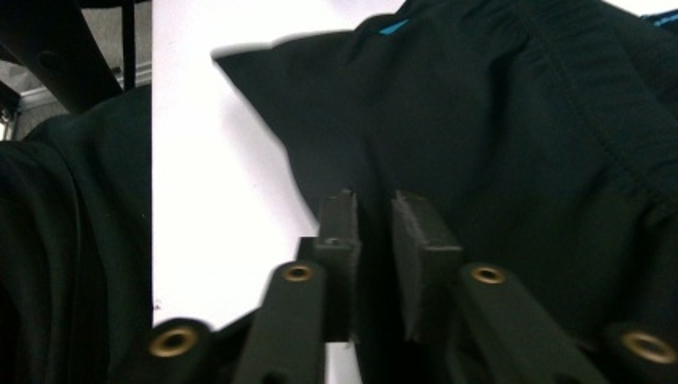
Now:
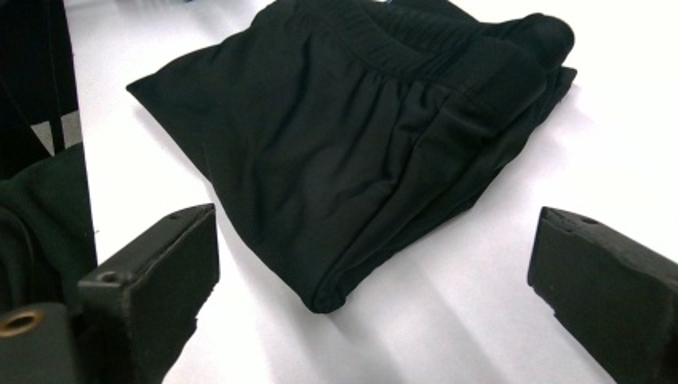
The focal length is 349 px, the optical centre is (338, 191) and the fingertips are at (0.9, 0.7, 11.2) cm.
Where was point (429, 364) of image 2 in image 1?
out of view
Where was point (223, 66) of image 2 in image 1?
[364, 71]
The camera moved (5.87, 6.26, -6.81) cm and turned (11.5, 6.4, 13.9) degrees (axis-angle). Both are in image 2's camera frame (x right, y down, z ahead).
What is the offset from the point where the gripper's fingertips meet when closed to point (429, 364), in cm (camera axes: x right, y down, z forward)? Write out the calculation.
Match in image 1: out of view, so can't triangulate
Estimated depth ≈ 12.2 cm
Right of the camera = (x − centre x) × depth / focal length = (429 − 338) × 12.2 / 349 = 3.2 cm
Down from the camera = (y − centre y) × depth / focal length = (364 − 191) × 12.2 / 349 = 6.0 cm
Offset = (right, down, depth) − fingertips = (3.2, 6.0, 12.2) − (0.9, 0.7, 11.2) = (2.3, 5.3, 1.0) cm
Between the fingers? no
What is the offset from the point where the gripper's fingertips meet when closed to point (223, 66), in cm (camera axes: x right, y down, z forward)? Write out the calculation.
Match in image 1: (364, 71)
Lens distortion: small
Corrected for the turn = (364, 71) rotated by (-11.5, -6.4, -13.9) degrees = (305, 147)
Parallax in x = 305 − 223 = 82 px
Pixels from centre = 305 − 338 = -33 px
Depth = (focal length × move right − pixels from centre × move ahead) / parallax = (349 × 5.87 − (-33) × (-6.81)) / 82 = (2048.63 − 224.73) / 82 = 1823.9 / 82 = 22.2 cm
Right of the camera = (x − centre x) × depth / focal length = (223 − 338) × 22.2 / 349 = -7.3 cm
Down from the camera = (y − centre y) × depth / focal length = (66 − 191) × 22.2 / 349 = -8.0 cm
Offset = (right, down, depth) − fingertips = (-7.3, -8.0, 22.2) − (0.9, 0.7, 11.2) = (-8.2, -8.7, 11.0) cm
Between the fingers? no
